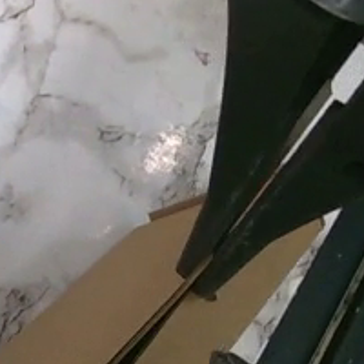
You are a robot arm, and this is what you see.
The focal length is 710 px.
Q1. I'm trying to figure out if the box near <110, 352> or the spot at pixel <184, 179> is closer to the camera. Which? Reply in plain English.
A1. When the box near <110, 352> and the spot at pixel <184, 179> are compared by distance to the camera, the closer is the box near <110, 352>.

Q2. Of the spot at pixel <73, 241> and the spot at pixel <137, 294>, which lies nearer to the camera? Reply in plain English.
A2. Looking at the spot at pixel <73, 241> and the spot at pixel <137, 294>, what sits nearer the lens is the spot at pixel <137, 294>.

Q3. Which sits closer to the camera, the spot at pixel <295, 255> or the spot at pixel <79, 99>, in this frame? Reply in plain English.
A3. Checking the spot at pixel <295, 255> against the spot at pixel <79, 99>, the one with less depth is the spot at pixel <295, 255>.

Q4. which is nearer, the spot at pixel <137, 172> or the spot at pixel <157, 319>
Reply in plain English.
A4. Of the spot at pixel <137, 172> and the spot at pixel <157, 319>, nearest the camera position is the spot at pixel <157, 319>.

